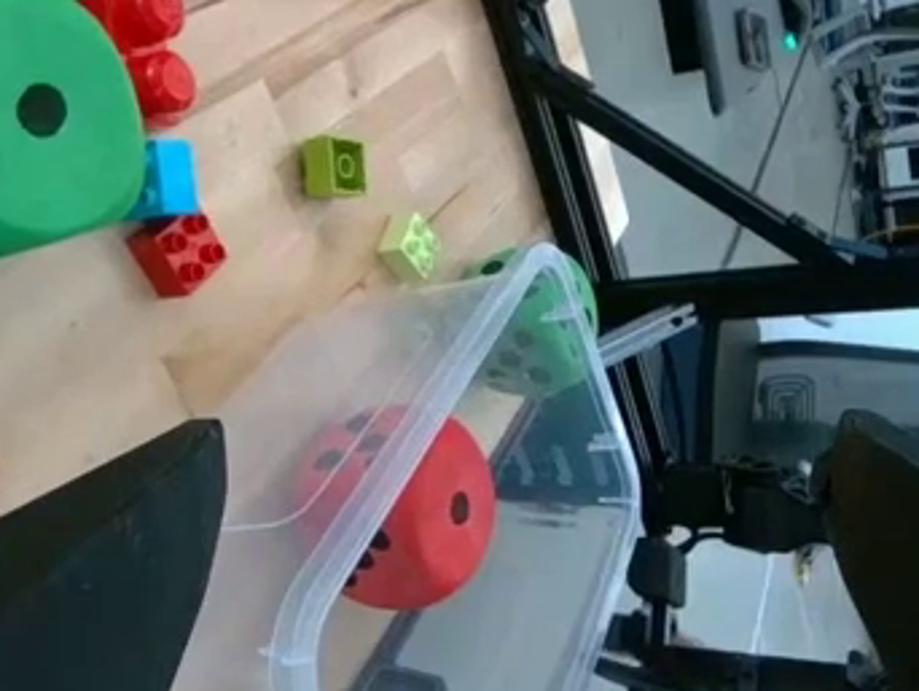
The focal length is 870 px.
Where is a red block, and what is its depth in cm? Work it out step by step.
Pixel: (176, 246)
Opposite edges: (145, 273), (212, 233)
Size in the image = √((212 - 145)² + (273 - 233)²) = 78 px
Physical size ≈ 3.5 cm
Distance = focal length · physical size / size in the image = 870 · 3.5 / 78 = 39.0 cm
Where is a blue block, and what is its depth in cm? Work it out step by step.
Pixel: (170, 157)
Opposite edges: (162, 141), (162, 216)
Size in the image = 216 - 141 = 75 px
Physical size ≈ 3.2 cm
Distance = focal length · physical size / size in the image = 870 · 3.2 / 75 = 37.1 cm
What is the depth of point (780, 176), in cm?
486.0
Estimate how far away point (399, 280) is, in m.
0.565
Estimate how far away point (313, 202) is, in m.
0.499
